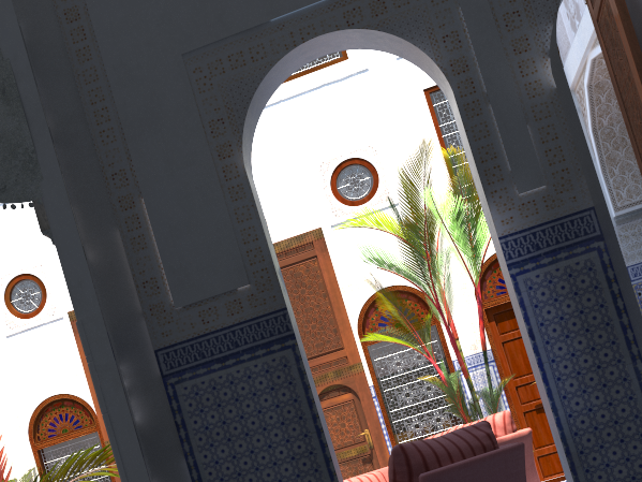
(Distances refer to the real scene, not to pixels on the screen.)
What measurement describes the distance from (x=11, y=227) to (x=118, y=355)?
5481mm

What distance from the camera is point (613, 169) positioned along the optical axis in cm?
582

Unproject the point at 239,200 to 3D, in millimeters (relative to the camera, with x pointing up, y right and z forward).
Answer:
(127, -263, 3099)

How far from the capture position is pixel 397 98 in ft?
26.1

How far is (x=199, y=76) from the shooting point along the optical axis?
3.20 meters

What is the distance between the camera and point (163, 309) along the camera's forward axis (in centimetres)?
305

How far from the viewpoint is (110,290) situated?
10.2 ft

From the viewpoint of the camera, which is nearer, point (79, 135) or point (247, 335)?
point (247, 335)

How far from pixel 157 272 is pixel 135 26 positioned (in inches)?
31.7

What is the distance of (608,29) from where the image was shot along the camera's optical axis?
4.64m

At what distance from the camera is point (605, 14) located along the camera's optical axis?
15.2 feet

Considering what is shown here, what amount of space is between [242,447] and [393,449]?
80cm

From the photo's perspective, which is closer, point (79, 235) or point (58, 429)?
point (79, 235)

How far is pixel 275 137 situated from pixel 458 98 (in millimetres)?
5008

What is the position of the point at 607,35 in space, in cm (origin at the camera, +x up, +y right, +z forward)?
(91, 131, 471)

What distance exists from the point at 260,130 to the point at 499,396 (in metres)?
2.96

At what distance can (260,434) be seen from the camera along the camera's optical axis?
294cm

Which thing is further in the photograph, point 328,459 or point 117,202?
point 117,202

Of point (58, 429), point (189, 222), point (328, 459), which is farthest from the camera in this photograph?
point (58, 429)

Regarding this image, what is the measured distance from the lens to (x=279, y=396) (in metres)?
2.96

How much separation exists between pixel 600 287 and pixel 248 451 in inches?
46.7

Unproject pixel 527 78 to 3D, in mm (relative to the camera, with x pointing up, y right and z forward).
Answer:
(474, 623, 3070)

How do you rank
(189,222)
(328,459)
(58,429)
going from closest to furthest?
(328,459) → (189,222) → (58,429)
